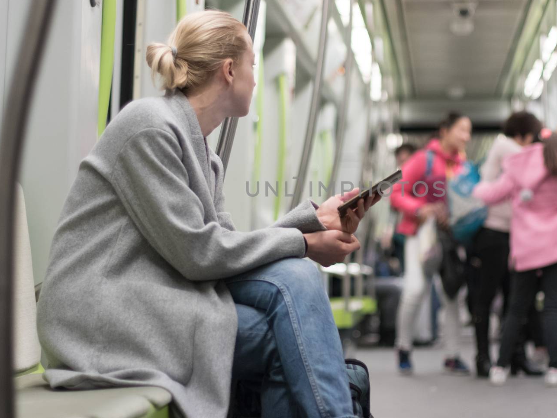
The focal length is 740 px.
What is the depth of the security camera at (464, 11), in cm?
675.0
